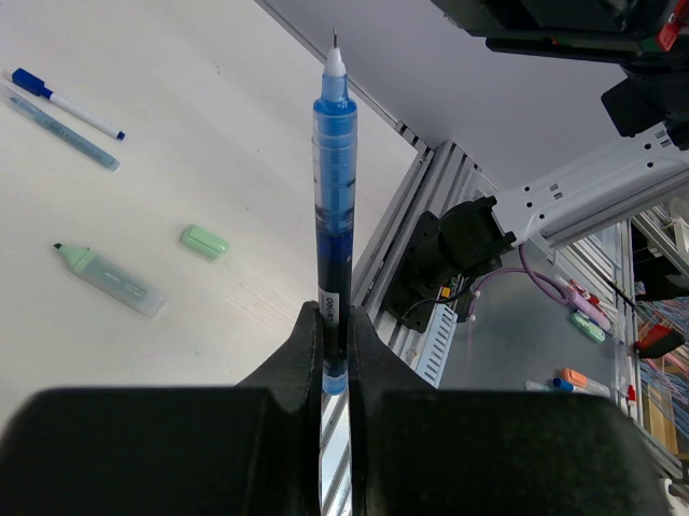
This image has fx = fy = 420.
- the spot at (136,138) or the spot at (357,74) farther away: spot at (357,74)
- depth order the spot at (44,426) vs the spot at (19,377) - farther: spot at (19,377)
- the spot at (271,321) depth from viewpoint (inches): 17.6
